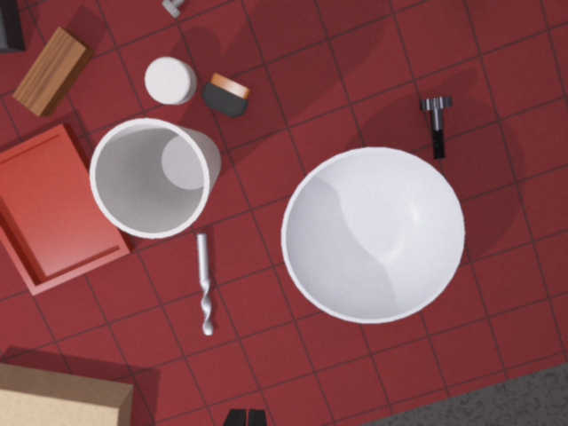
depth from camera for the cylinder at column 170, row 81 Roughly 14.4 inches
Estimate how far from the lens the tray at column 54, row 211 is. Roughly 16.3 inches
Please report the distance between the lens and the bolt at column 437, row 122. Roughly 14.7 inches
